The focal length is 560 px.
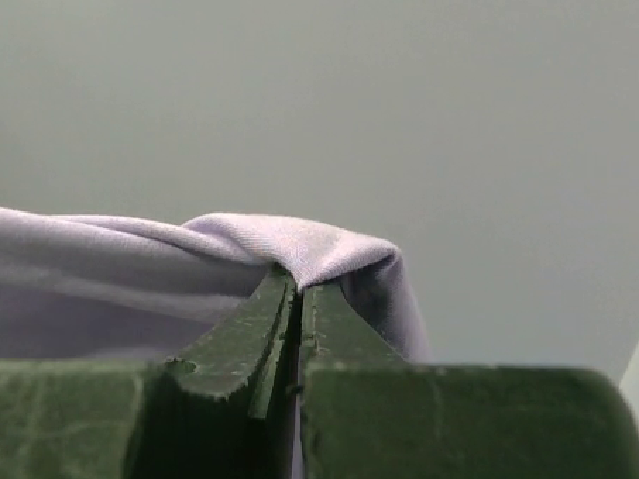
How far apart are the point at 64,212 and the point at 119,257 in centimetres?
80.0

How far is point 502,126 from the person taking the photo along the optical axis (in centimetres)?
67.3

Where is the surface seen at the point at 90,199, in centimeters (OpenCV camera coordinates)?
(-35.0, -6.2, 84.9)

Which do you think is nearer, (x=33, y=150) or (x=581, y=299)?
(x=581, y=299)

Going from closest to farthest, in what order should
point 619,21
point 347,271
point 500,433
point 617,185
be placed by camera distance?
point 500,433, point 347,271, point 619,21, point 617,185

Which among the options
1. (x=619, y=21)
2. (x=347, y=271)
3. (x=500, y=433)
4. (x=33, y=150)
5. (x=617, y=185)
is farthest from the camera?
(x=33, y=150)

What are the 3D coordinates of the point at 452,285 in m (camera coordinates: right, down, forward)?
(0.181, 0.062, 0.762)

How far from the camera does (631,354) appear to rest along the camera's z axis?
0.74m

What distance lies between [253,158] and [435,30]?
0.958ft

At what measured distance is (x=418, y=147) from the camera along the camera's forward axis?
70.5cm

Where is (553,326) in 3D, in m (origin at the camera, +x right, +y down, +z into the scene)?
(0.315, 0.116, 0.751)

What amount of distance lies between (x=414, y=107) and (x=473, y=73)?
0.269 ft

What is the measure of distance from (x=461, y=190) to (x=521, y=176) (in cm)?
7.5

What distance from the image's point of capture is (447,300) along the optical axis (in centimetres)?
77.3

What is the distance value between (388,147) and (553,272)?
0.889ft

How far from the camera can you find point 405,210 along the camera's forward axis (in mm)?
739

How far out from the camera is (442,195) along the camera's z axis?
720 mm

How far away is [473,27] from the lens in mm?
639

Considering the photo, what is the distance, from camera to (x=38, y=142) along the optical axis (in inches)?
32.89

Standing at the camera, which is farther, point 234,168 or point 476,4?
point 234,168

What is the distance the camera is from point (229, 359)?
81mm

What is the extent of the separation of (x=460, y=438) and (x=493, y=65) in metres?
0.69

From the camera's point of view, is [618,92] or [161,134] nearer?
[618,92]
